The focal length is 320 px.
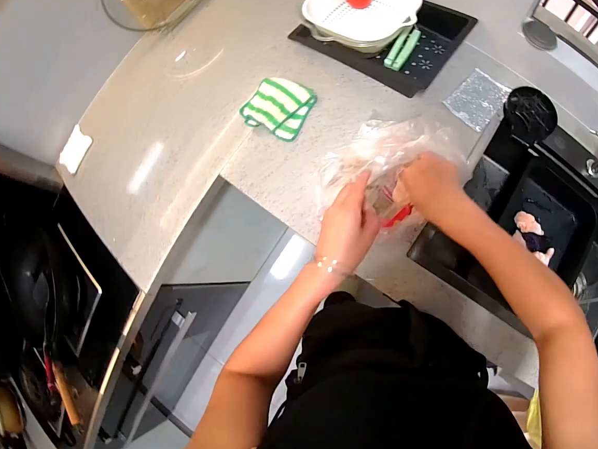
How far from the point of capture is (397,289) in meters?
0.54

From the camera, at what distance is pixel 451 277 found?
53.4 centimetres

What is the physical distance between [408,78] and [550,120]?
333 mm

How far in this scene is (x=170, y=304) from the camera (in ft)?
2.75

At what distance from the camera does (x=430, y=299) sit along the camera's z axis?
0.52 meters

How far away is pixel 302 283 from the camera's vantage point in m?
0.40

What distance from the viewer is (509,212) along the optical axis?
0.62 m

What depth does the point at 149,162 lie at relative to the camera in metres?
0.69

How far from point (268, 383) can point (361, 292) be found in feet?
3.29

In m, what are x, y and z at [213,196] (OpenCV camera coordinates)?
(-0.192, -0.060, 0.692)

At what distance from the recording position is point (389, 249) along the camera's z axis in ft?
1.87

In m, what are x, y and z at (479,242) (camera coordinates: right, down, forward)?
(0.211, 0.021, 0.332)

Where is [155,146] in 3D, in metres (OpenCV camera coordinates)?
(-0.349, -0.179, 0.697)

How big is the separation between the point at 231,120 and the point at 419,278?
0.51 meters

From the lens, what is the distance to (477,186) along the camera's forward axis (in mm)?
736

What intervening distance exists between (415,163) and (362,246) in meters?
0.14
